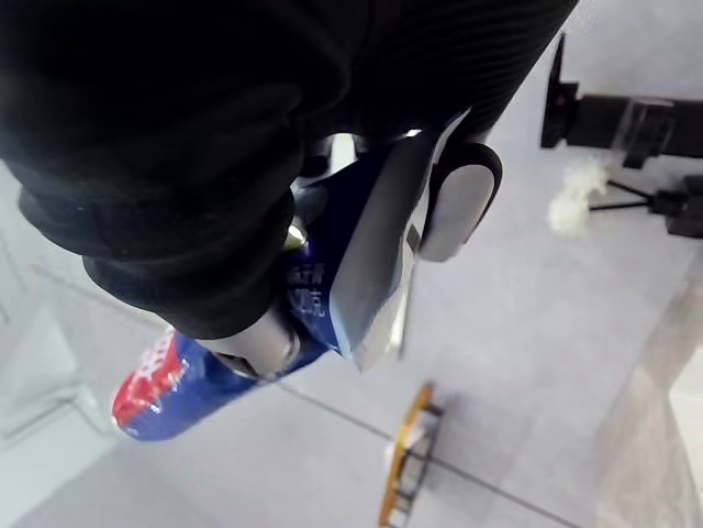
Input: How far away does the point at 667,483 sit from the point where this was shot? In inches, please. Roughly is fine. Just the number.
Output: 11
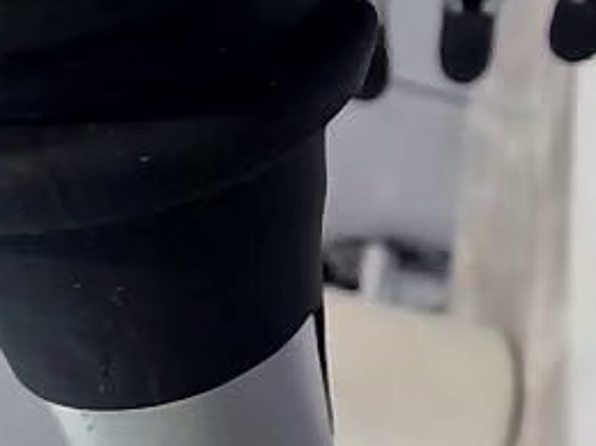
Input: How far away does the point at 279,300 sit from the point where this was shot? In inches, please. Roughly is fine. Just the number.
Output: 3
